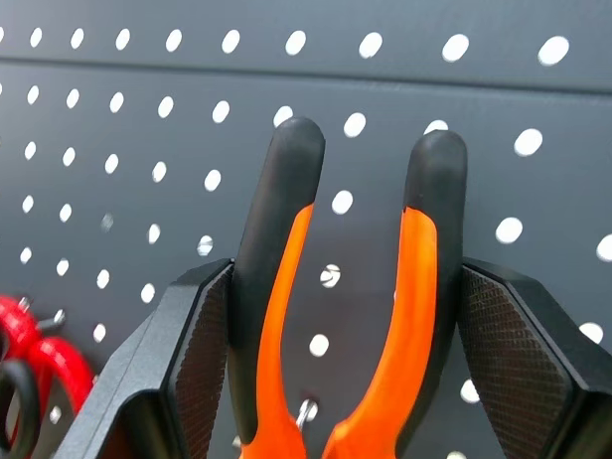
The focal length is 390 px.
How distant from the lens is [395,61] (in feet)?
0.404

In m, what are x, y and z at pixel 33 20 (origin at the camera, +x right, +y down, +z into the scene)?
(-0.128, -0.098, 0.181)

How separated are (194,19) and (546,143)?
13.0 centimetres

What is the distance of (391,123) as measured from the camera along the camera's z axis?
0.401 ft

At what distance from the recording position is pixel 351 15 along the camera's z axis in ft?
0.423

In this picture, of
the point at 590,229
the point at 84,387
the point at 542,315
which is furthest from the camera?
the point at 84,387

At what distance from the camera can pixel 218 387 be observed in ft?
0.257

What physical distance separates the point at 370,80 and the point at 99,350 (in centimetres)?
14.0

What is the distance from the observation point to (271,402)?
0.279 ft

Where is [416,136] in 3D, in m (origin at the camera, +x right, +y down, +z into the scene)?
(0.033, -0.028, 0.119)

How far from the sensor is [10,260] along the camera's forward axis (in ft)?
0.568

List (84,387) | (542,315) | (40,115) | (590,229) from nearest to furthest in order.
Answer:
1. (542,315)
2. (590,229)
3. (84,387)
4. (40,115)

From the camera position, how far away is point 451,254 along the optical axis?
0.085m

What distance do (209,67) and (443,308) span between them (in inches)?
4.66

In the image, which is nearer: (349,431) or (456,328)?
(349,431)

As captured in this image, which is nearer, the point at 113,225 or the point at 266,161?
the point at 266,161

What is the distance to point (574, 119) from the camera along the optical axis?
10.6cm

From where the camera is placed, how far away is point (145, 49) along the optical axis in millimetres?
156

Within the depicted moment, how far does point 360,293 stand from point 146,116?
0.353 ft

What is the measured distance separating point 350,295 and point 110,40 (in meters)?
0.145

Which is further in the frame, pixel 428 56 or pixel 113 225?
pixel 113 225

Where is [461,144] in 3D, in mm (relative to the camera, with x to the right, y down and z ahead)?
(36, -20, 92)

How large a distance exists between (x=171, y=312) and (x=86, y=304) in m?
0.107
